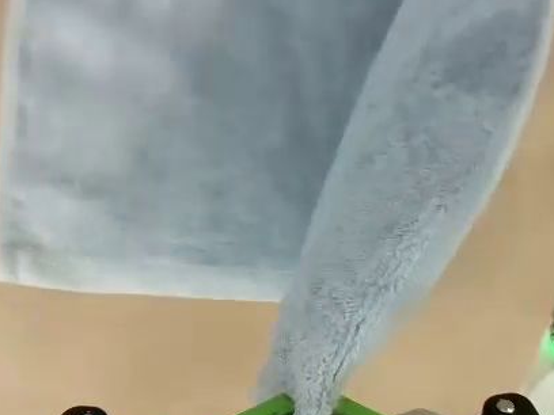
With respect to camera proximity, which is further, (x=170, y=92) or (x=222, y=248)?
(x=222, y=248)

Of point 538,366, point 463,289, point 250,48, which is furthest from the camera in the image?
point 538,366

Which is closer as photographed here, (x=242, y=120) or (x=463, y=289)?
(x=242, y=120)

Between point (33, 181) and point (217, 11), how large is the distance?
0.386 ft

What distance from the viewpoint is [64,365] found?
0.818 ft

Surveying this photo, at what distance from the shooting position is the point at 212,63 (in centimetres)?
21.6

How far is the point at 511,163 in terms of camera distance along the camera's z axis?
0.25 m

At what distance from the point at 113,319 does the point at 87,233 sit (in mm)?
49

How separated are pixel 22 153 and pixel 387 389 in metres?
0.25

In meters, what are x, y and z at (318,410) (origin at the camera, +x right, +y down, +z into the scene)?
(0.011, 0.054, 0.123)

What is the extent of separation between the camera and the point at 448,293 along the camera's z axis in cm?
27.2

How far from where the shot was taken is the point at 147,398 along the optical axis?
26.4 centimetres

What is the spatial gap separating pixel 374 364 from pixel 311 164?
0.420ft

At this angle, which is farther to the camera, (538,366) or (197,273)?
(538,366)

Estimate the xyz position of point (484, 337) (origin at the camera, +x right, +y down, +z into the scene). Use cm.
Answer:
(13.2, 8.1, 28.7)

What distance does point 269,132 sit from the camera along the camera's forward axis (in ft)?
0.75

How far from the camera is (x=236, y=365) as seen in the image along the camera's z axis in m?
0.27

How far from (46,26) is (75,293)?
13.3 centimetres

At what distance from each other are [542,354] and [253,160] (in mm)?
435

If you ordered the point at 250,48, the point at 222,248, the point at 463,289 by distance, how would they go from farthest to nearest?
1. the point at 463,289
2. the point at 222,248
3. the point at 250,48

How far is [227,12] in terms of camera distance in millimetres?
210

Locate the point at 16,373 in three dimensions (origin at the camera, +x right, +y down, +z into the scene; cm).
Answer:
(-15.2, 9.3, 24.7)

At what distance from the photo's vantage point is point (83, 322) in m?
0.24
